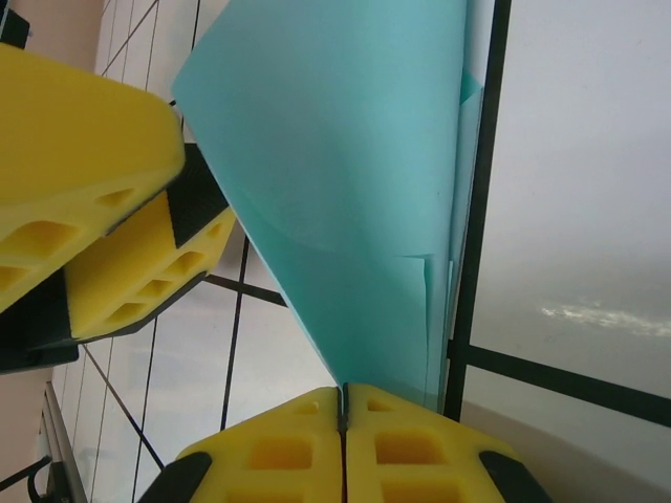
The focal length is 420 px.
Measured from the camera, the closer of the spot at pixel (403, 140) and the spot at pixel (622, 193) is the spot at pixel (622, 193).
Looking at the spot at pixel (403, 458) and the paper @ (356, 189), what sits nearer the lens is the spot at pixel (403, 458).
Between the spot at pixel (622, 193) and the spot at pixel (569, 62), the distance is 27 mm.
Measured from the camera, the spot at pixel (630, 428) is 62 mm away.
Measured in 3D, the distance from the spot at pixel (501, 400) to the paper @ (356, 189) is 57 mm.
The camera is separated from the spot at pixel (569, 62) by 74 mm.
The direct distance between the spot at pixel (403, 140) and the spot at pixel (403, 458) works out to 67 mm.
